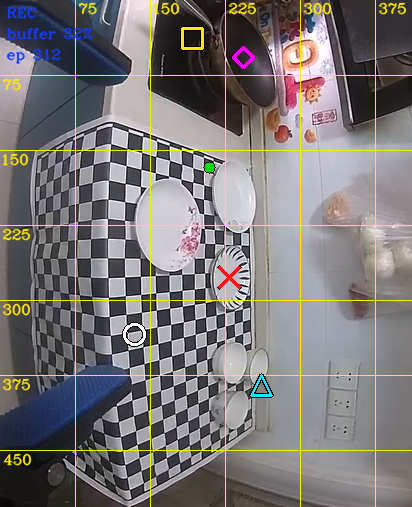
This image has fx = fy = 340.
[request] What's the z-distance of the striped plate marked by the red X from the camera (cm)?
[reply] 94.7cm.
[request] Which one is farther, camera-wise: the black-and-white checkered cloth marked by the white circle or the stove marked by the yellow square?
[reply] The stove.
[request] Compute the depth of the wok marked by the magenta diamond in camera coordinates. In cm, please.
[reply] 88.7cm.
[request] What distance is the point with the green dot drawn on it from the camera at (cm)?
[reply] 90.1cm.
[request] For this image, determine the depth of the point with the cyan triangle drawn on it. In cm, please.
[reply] 103.1cm.
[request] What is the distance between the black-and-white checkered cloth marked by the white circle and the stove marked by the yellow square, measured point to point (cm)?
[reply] 79.8cm.
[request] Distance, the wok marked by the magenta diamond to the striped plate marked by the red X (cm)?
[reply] 64.9cm.
